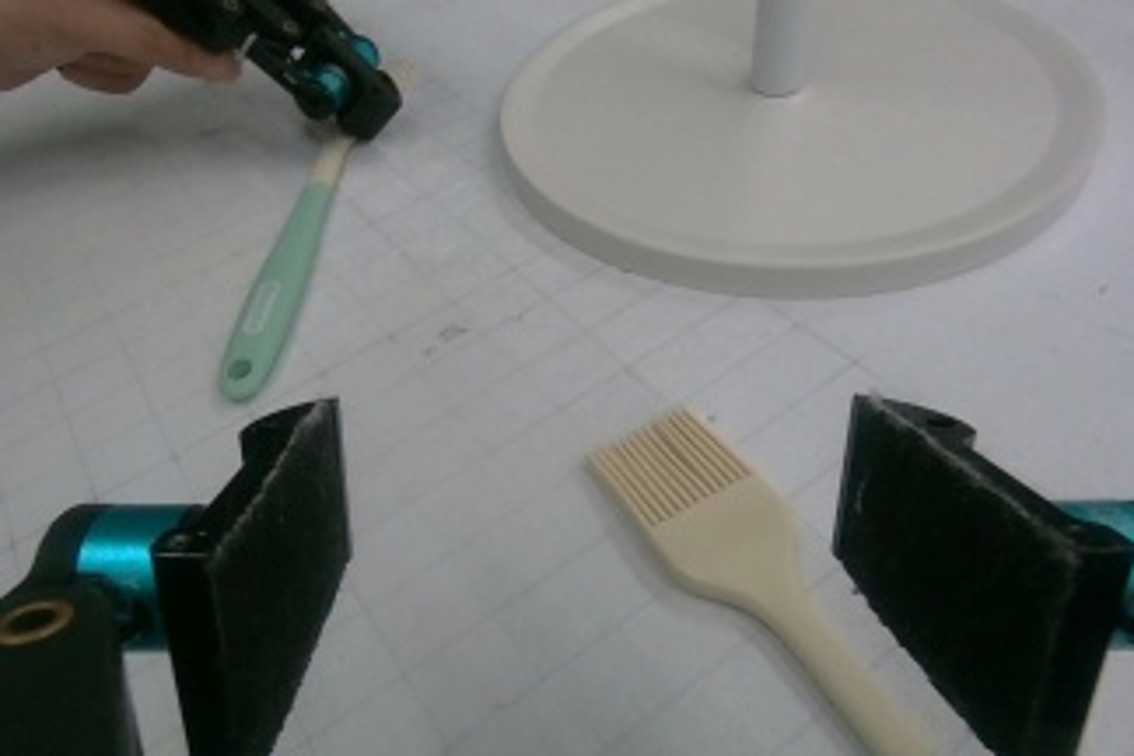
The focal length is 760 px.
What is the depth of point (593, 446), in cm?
20.1
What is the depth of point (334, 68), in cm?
28.9
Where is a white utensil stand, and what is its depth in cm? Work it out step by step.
Location: (768, 148)
Edges: (505, 148), (1093, 148)
Apparent span = 1093 - 505 = 588 px
Physical span ≈ 18.9 cm
Depth = focal length · physical span / apparent span = 760 · 18.9 / 588 = 24.4 cm
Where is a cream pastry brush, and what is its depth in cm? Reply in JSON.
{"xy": [712, 516], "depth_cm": 17.3}
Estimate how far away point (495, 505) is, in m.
0.19
